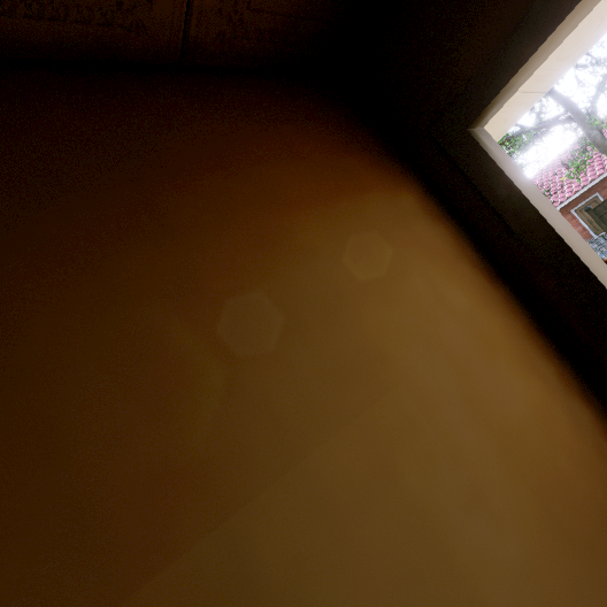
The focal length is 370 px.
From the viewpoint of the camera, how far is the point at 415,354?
1.14m

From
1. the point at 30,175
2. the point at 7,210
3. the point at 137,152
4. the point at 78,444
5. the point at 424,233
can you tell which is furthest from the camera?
the point at 424,233

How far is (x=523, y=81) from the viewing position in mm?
1360

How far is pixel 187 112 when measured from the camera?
1238 mm

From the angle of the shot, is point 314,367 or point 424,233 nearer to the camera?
point 314,367

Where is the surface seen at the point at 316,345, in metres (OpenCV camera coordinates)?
(0.04, 0.11, 1.01)

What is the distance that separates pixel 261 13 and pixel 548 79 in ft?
11.3

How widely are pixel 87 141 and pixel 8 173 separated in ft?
0.71

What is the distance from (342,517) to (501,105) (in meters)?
1.61

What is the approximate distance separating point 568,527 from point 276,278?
1104 millimetres

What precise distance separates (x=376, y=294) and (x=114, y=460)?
0.82 metres

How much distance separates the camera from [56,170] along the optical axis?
95cm

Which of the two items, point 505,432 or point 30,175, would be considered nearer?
point 30,175

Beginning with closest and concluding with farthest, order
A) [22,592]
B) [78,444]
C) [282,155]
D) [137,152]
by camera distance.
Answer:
[22,592] → [78,444] → [137,152] → [282,155]

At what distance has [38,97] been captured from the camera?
1.03 metres

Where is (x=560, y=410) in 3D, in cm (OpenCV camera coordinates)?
(91, 38, 128)

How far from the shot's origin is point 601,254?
19.7 m

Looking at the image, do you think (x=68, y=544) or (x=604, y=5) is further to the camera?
(x=604, y=5)

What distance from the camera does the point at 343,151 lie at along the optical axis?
1.49 m

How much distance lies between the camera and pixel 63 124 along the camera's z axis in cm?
102

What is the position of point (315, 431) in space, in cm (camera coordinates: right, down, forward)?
(3, 31, 90)

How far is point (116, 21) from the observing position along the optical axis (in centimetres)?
110

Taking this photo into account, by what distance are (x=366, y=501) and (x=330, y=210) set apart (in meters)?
0.89
